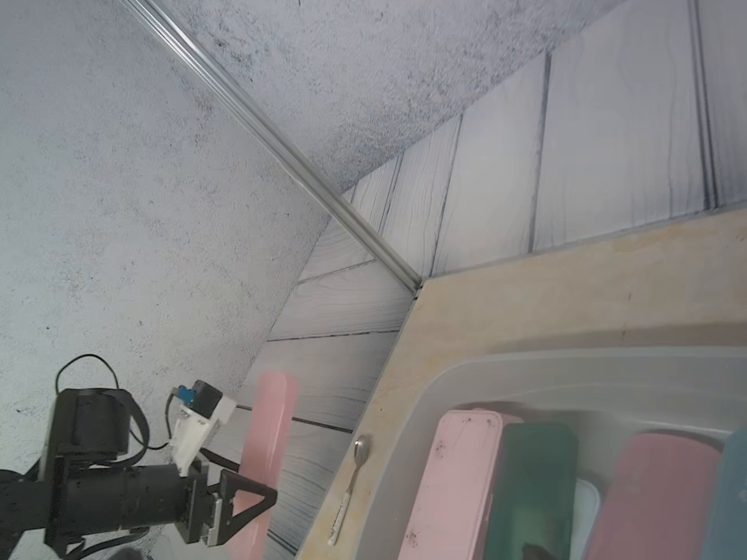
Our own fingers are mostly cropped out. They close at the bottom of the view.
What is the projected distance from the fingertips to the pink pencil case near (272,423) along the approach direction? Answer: about 0.314m
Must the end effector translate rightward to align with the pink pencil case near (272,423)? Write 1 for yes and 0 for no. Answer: 0
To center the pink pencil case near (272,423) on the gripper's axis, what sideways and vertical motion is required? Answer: left 0.078m / down 0.217m
